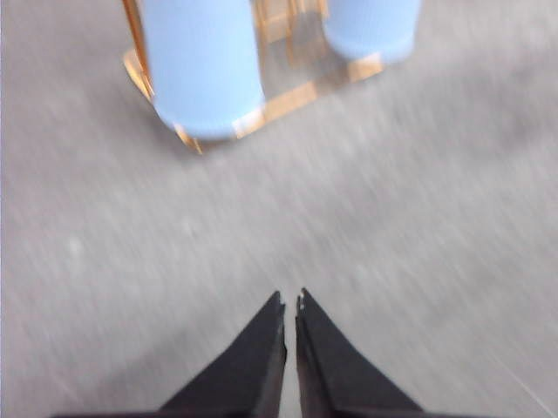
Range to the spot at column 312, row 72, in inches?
about 15.9in
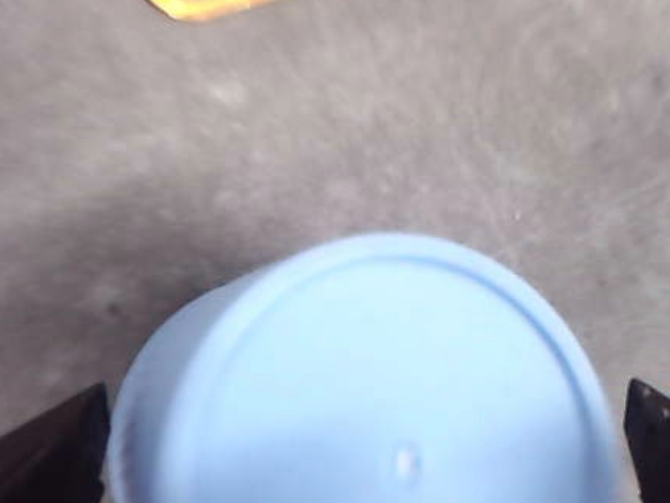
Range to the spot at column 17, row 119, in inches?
about 7.6in
